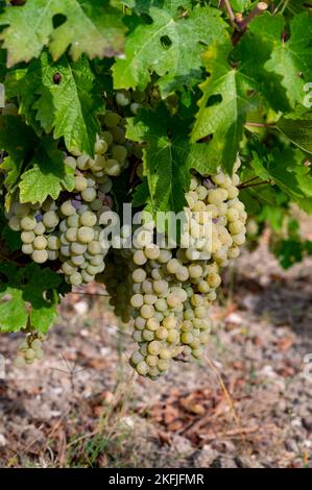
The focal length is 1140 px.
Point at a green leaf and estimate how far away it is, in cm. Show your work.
Pixel: (222, 107)
Endpoints: (221, 166), (229, 39)
Apparent size = √((229 − 221)² + (166 − 39)²) = 127 px
Actual size ≈ 11.3 cm
Depth = focal length × actual size ÷ apparent size = 1140 × 11.3 ÷ 127 = 101.4 cm
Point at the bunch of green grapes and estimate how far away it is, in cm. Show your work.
Pixel: (185, 275)
Endpoints: (143, 373), (237, 165)
Apparent size = √((237 − 143)² + (373 − 165)²) = 228 px
Actual size ≈ 23.4 cm
Depth = focal length × actual size ÷ apparent size = 1140 × 23.4 ÷ 228 = 117.0 cm
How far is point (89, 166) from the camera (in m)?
1.118
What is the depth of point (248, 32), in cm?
102.6
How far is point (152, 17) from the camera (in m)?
1.032
